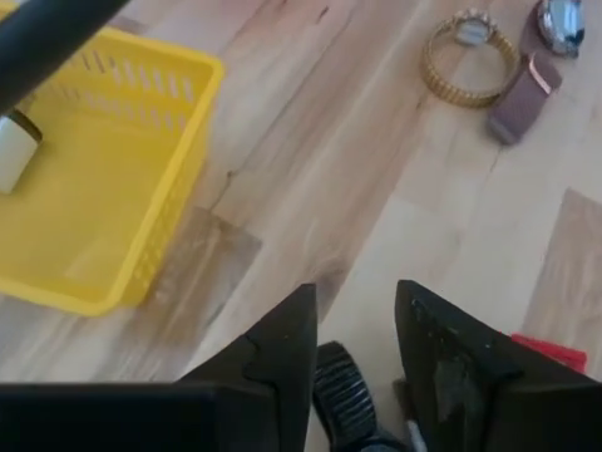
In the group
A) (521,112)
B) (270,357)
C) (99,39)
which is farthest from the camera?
(521,112)

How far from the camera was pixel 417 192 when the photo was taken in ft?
0.716

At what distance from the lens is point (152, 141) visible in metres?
0.220

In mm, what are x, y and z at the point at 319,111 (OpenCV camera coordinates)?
(11, -66, 236)

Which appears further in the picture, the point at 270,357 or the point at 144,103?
the point at 144,103

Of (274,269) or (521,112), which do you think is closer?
(274,269)

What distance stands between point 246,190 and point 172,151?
45 mm

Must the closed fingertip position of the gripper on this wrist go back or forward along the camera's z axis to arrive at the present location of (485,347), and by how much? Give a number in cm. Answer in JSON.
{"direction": "back", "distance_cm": 4.2}

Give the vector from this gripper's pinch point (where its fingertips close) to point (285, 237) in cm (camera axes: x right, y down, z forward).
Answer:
(-2.4, -1.4, 9.6)

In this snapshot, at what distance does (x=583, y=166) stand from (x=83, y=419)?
274 mm

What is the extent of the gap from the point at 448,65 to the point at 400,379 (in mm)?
193

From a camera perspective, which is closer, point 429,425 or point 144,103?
point 429,425

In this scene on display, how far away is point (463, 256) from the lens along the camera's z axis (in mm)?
205

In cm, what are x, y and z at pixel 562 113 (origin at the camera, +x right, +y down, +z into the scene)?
(16.4, -7.0, 24.4)

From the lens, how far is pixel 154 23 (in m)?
0.255

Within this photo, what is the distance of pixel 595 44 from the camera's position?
10.59 inches

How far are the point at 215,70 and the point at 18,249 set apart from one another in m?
0.125

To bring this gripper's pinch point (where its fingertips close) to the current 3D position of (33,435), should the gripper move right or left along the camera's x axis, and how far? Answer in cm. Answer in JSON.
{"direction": "left", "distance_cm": 4.0}

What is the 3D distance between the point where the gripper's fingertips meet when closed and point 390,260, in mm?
98

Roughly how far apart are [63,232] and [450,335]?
192 millimetres

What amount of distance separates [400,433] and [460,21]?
0.812ft

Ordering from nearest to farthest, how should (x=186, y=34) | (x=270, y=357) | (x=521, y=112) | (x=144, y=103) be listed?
(x=270, y=357), (x=144, y=103), (x=521, y=112), (x=186, y=34)

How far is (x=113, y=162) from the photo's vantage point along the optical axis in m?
0.215

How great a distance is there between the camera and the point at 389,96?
243 millimetres

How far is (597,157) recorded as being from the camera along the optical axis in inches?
9.15

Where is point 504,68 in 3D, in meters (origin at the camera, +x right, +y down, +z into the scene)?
(0.132, -0.102, 0.255)

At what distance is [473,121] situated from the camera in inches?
9.39
